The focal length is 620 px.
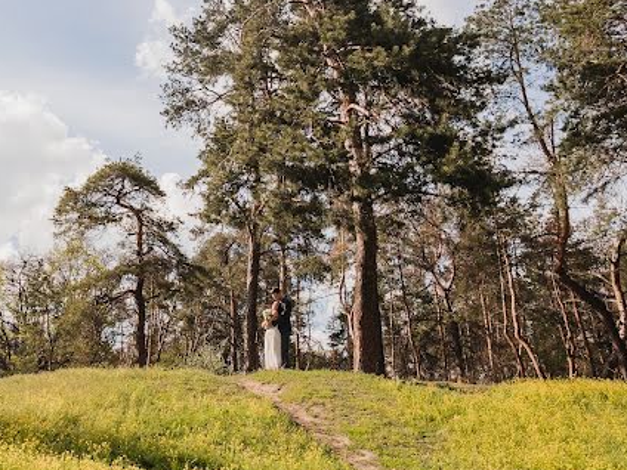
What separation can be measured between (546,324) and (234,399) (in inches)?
1641

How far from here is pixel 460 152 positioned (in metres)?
19.4

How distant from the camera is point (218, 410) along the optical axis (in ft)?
47.8

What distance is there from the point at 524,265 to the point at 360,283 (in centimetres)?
2384

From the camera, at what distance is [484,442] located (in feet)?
43.0

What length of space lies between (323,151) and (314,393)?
8.06m

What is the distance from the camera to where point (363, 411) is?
15.5 m

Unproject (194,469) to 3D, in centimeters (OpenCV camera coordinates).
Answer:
(-204, 394, 1024)

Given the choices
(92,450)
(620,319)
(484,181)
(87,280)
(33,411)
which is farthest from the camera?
(620,319)

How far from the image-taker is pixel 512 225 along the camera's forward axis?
114 feet

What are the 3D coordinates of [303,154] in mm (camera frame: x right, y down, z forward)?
(-465, -2725, 21192)

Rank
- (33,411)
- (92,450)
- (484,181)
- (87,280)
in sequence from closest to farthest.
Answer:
(92,450), (33,411), (484,181), (87,280)

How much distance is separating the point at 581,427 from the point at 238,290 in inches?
1282

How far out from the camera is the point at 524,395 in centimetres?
1629

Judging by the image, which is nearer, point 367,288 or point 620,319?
point 367,288

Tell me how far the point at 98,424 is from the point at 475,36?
17.1 meters

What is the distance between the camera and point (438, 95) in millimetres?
21350

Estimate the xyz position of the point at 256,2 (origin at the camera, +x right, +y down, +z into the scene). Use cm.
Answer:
(-254, -991, 2617)

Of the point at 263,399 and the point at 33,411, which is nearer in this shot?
the point at 33,411

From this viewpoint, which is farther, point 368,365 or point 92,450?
point 368,365

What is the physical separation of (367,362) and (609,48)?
41.7ft

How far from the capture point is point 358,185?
19927 mm

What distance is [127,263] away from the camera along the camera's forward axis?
30194mm
